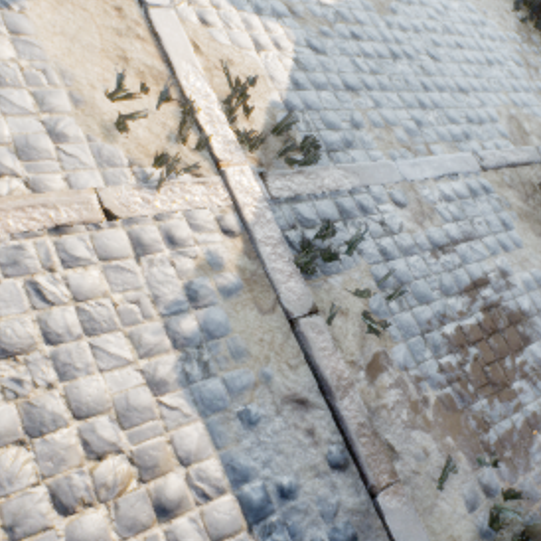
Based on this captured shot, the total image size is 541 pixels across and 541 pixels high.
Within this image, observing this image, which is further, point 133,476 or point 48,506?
point 133,476

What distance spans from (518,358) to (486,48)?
5.08m

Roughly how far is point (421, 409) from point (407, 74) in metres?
4.29

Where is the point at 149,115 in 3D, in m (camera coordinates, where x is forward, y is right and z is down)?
(5.38, -0.95, -1.27)

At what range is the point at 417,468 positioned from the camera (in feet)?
16.0

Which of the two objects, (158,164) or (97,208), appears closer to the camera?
(97,208)

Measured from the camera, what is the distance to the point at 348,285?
5462 millimetres

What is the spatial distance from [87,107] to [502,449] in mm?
4457

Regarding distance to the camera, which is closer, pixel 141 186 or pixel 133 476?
pixel 133 476

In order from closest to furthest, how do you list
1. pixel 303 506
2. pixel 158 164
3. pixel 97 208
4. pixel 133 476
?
pixel 133 476
pixel 303 506
pixel 97 208
pixel 158 164

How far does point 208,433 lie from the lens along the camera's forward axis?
430 centimetres

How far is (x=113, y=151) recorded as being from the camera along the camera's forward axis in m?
5.06

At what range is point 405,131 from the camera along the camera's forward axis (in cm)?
694

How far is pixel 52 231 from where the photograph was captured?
4520 mm

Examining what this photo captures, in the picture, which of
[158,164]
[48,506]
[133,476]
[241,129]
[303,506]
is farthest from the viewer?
[241,129]

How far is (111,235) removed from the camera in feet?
15.4

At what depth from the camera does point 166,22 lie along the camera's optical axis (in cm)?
592

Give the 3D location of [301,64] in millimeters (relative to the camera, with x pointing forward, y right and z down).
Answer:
(6638, 357, -2169)

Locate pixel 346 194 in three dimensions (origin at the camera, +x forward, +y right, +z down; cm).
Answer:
(600, 76, -73)

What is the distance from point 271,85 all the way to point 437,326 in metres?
2.84

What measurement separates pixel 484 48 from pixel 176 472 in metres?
7.51

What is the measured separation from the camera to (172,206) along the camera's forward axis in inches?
198

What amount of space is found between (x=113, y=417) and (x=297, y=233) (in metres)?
2.20
